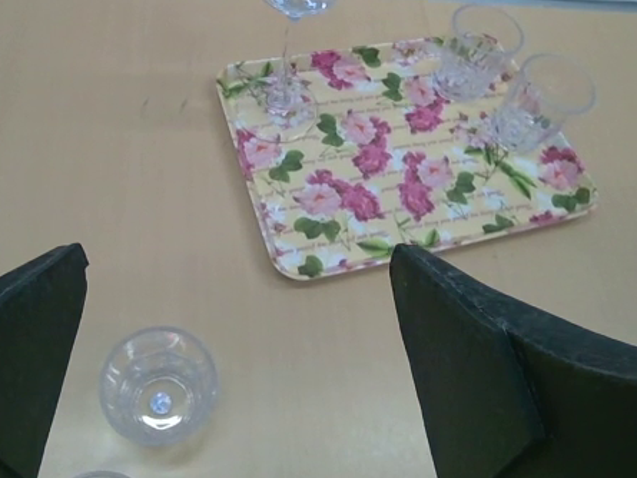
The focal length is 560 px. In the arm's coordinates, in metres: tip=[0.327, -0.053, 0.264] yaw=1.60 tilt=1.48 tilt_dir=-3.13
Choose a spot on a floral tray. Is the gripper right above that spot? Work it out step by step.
Floral tray: pixel (397, 165)
Spot straight below the gripper: (206, 436)
Error right in the picture ≈ 0.152 m
Error up in the picture ≈ 0.217 m
Picture right, in the arm's axes = (cos(yaw), sin(yaw)) = (cos(1.60), sin(1.60)) = (-0.029, 1.000)
Picture up, in the arm's axes = (-sin(yaw), cos(yaw)) = (-1.000, -0.029)
Move = error right × picture right + error up × picture up = 0.152 × (-0.029, 1.000) + 0.217 × (-1.000, -0.029) = (-0.221, 0.146) m
Goal = tip + move = (0.327, -0.053) + (-0.221, 0.146) = (0.106, 0.093) m
Length of the move = √((-0.221)² + 0.146²) = 0.265 m
Lined up (within 0.02 m)? 0.265 ≥ 0.02, so no
